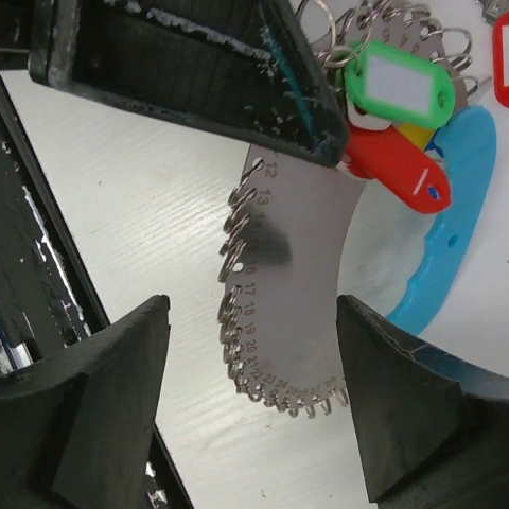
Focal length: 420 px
If this photo were mirrored by mistake, on which side of the blue segment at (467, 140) would the red-tagged key at (384, 156) appear, left or right?
A) left
B) right
-> B
Suppose a hand passes sideways just in front of the lens, blocking the red-tagged key at (384, 156) earlier than the blue segment. From which side, right or left, did it enter?
A) right
B) left
-> B
If the camera swivels sideways, in which direction, right or left, does the green tag at (397, 85) get centred before it is lost?
A) right
B) left
-> A
Sliding the camera sideways to get the green tag at (397, 85) out of the shot quickest, which way should it move, left or right?
A) left
B) right
-> A
